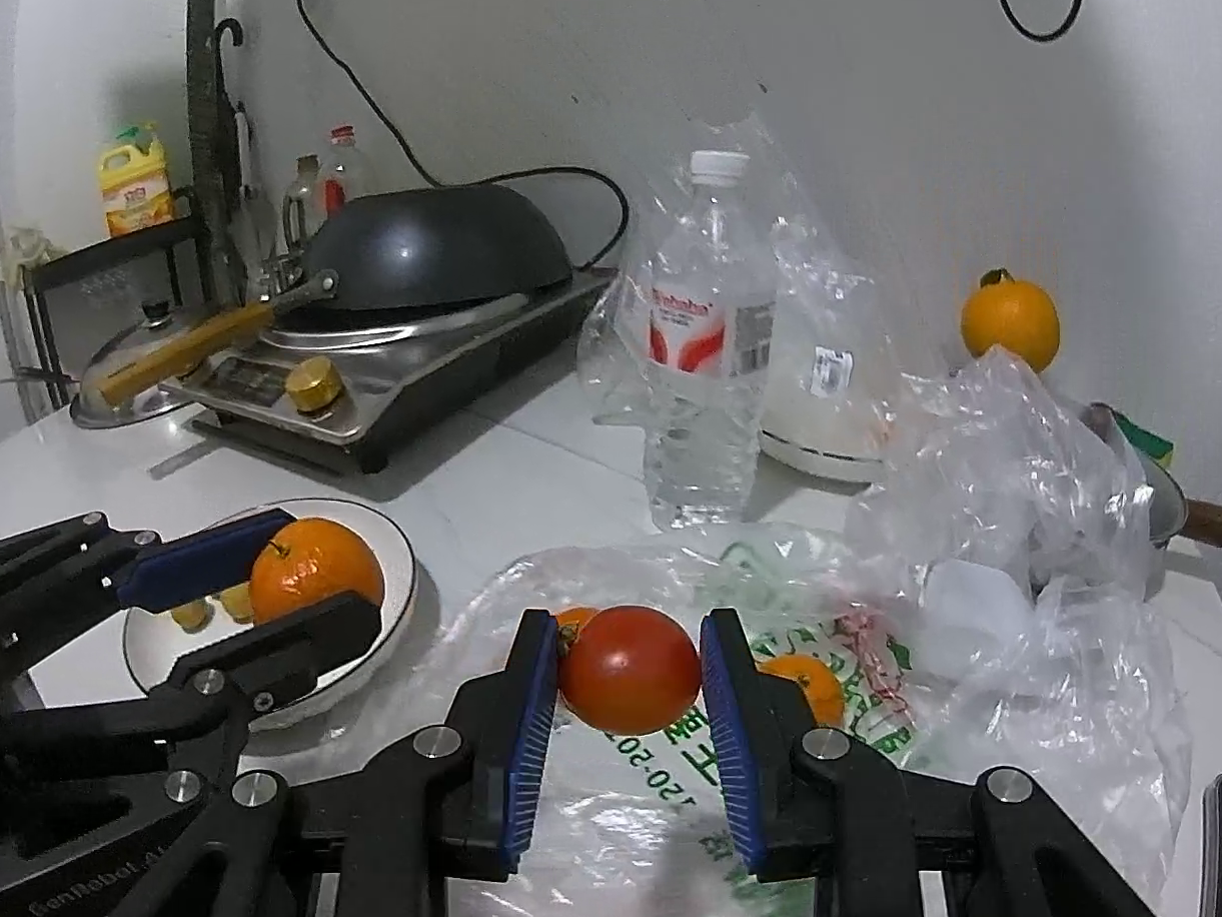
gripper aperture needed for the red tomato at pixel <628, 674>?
About 2.6 centimeters.

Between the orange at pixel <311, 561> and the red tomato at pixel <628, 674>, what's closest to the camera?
The red tomato.

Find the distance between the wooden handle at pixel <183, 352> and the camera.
About 41.5 centimeters.

